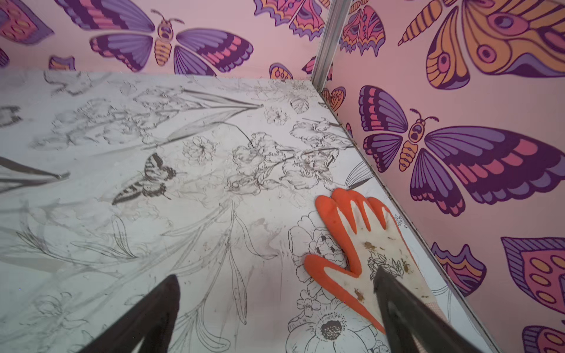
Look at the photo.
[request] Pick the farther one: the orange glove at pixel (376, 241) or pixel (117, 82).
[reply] Pixel (117, 82).
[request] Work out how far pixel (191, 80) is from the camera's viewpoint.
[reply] It's roughly 46.1cm from the lens.
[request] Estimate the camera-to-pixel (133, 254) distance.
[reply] I'd say 21.7cm.
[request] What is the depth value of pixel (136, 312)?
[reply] 7.1cm, roughly.
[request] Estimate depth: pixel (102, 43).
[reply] Approximately 42.3cm.
